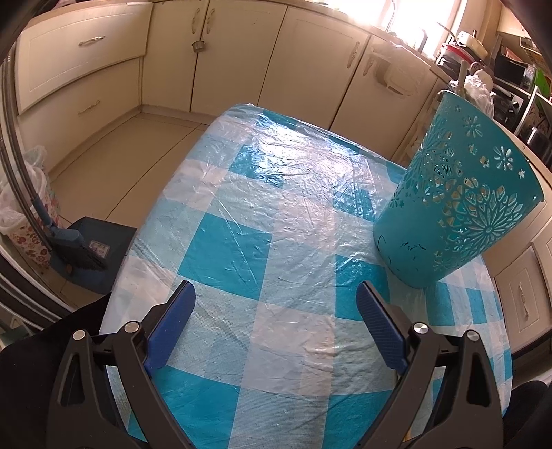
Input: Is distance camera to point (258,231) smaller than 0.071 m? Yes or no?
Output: No
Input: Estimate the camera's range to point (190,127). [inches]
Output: About 39.4 in
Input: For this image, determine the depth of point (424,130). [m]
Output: About 0.705 m
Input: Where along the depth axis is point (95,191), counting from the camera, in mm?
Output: About 601 mm
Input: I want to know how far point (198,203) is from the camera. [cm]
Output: About 16.2 cm
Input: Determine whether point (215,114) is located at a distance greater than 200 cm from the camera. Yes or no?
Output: No
